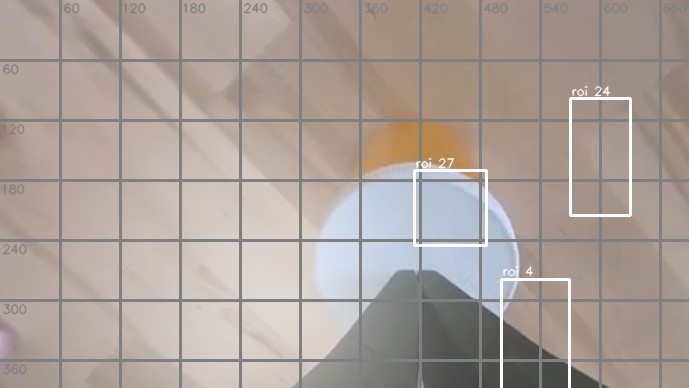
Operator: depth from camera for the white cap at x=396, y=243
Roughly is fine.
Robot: ~11 cm
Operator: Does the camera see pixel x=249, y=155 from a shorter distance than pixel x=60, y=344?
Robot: Yep
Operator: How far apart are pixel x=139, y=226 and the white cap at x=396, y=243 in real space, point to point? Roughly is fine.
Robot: ~12 cm
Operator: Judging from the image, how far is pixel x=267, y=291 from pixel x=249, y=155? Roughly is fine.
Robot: ~5 cm
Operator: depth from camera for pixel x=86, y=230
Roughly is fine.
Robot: ~20 cm
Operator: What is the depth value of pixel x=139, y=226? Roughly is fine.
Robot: ~19 cm
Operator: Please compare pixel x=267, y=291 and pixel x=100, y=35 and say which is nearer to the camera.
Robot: Pixel x=100, y=35
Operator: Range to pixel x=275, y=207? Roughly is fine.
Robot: ~18 cm
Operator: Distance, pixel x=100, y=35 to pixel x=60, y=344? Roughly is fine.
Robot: ~13 cm
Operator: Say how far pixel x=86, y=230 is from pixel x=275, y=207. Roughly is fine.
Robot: ~8 cm
